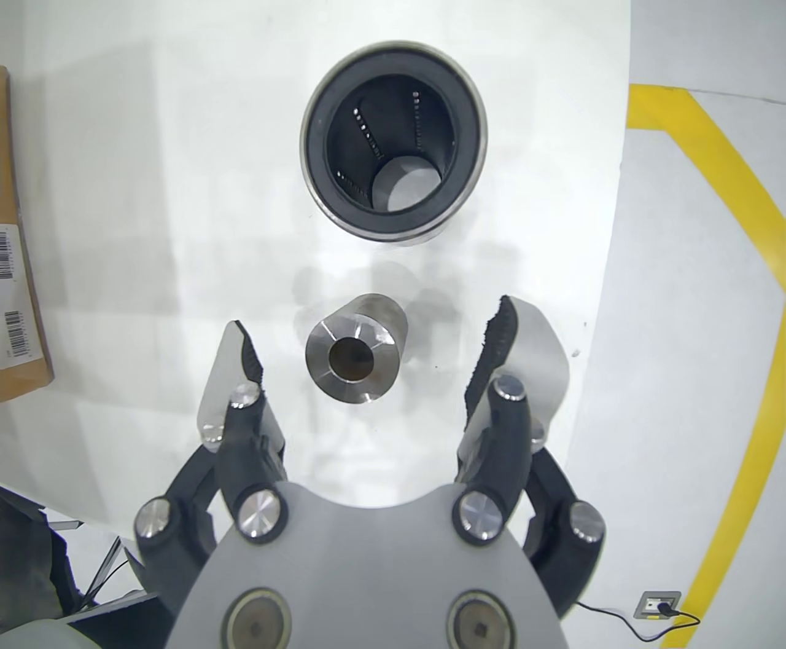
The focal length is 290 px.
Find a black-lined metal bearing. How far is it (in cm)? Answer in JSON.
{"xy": [395, 144], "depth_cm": 12.2}
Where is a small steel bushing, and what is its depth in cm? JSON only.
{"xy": [355, 360], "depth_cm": 11.2}
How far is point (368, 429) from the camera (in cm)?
17.5
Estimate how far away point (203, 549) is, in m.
0.065
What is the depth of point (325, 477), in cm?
18.8
